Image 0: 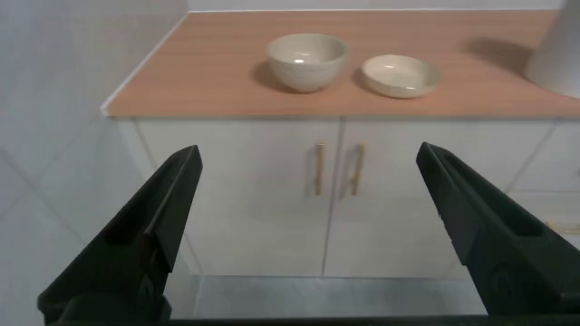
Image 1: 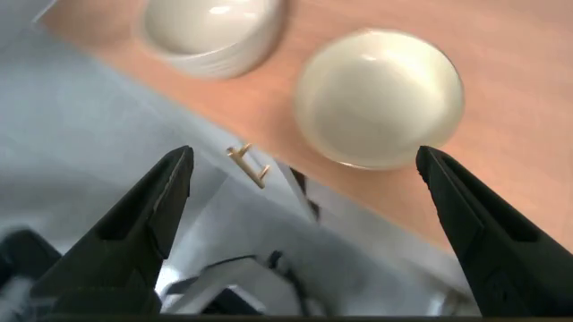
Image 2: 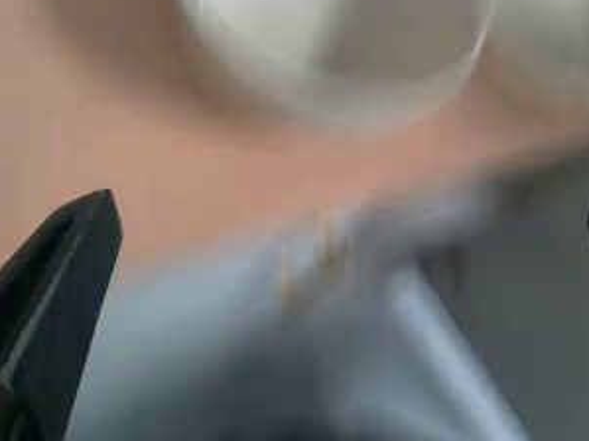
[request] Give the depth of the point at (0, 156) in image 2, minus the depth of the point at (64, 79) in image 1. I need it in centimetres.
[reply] -25.6
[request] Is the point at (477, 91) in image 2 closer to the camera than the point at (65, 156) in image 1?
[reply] yes
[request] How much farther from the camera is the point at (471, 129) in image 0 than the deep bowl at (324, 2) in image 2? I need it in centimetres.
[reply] 20.0
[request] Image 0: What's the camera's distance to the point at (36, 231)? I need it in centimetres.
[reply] 37.5
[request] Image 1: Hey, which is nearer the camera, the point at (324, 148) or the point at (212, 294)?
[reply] point at (324, 148)
